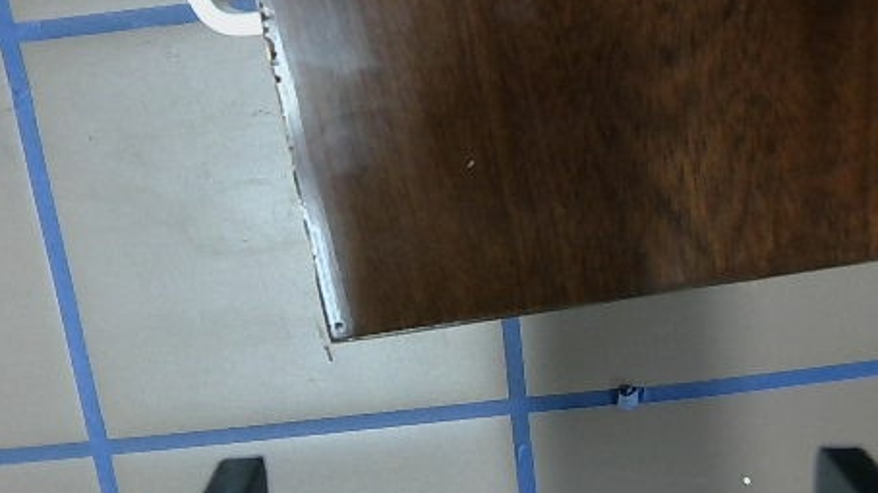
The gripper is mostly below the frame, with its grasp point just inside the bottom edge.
L/R of the white handle w.r.t. gripper ... left
camera range to the white handle (inches) ... 11.7
